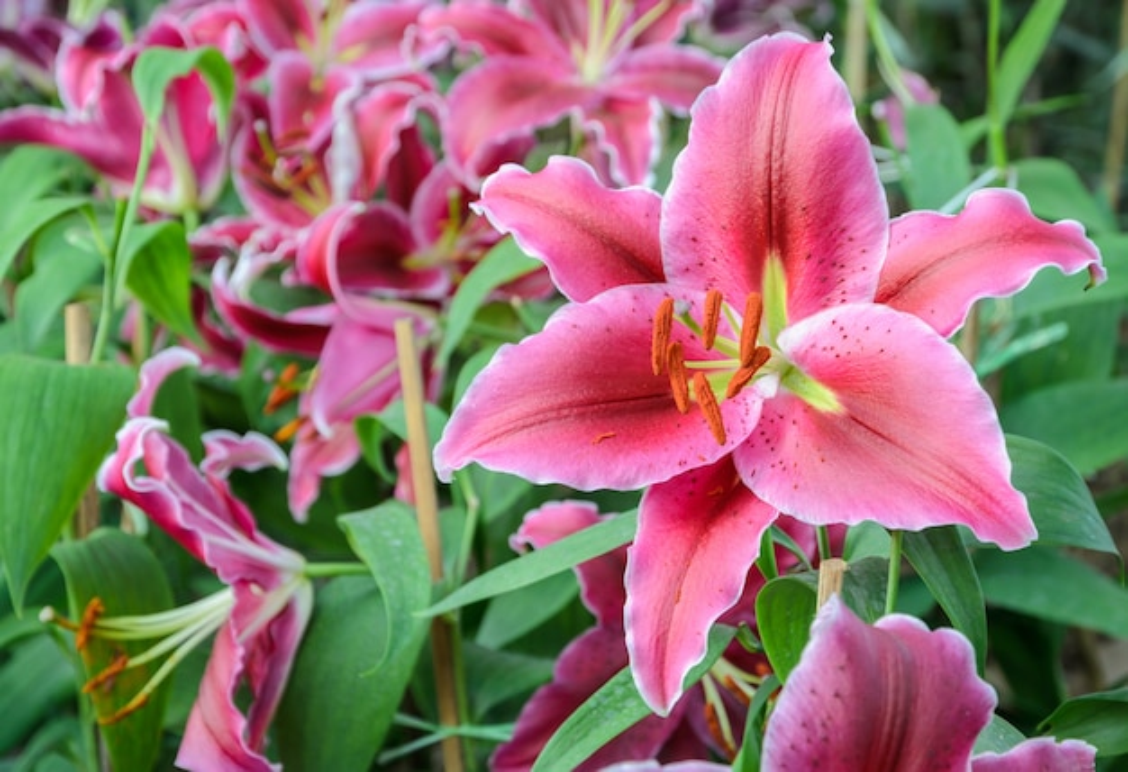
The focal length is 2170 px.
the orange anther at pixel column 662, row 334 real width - 0.5cm
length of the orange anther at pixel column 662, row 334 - 2.1cm
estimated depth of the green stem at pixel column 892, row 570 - 58.9cm
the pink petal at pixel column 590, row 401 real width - 5.2cm
